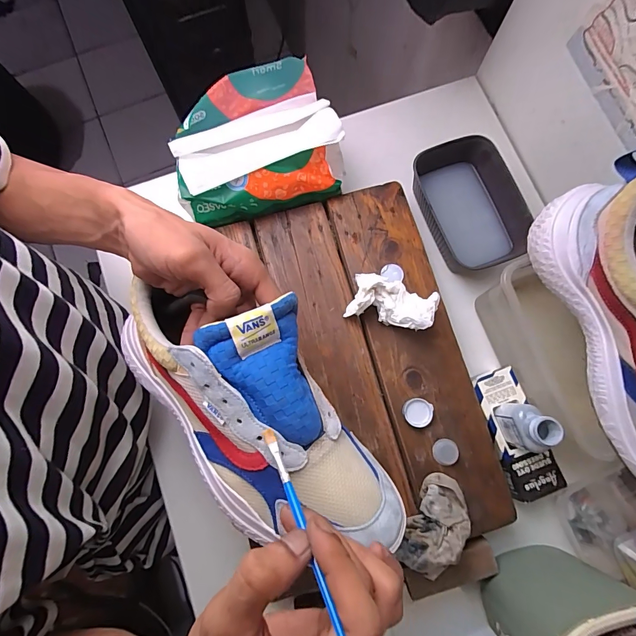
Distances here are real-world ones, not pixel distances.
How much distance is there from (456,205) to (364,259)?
16.7 centimetres

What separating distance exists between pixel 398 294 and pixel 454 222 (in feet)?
0.57

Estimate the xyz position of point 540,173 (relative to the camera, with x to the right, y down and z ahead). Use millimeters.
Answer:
(312, -202, 526)

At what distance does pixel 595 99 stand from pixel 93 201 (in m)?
0.51

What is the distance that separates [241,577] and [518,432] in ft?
1.06

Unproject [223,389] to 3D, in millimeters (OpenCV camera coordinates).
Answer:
(-64, 48, 247)

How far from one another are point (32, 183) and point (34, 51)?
6.390ft

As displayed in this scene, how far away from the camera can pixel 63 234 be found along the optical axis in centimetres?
30.4

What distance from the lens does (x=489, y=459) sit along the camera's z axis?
0.40 meters

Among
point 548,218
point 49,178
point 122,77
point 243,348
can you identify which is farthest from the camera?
point 122,77

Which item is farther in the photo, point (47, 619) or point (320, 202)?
point (320, 202)

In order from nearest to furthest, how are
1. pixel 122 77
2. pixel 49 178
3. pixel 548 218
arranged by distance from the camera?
pixel 49 178 < pixel 548 218 < pixel 122 77

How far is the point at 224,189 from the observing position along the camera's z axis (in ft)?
1.37

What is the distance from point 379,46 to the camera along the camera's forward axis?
3.593 feet

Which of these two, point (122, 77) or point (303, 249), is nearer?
point (303, 249)

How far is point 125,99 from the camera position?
169.1 centimetres

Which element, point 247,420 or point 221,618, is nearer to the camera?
point 221,618

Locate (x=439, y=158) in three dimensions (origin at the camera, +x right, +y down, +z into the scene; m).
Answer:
(0.159, -0.208, 0.487)

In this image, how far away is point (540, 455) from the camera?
1.364ft

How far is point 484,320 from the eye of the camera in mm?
468

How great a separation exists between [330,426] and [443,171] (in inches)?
15.50

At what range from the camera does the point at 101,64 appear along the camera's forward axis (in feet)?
5.38

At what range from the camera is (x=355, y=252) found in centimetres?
45.7
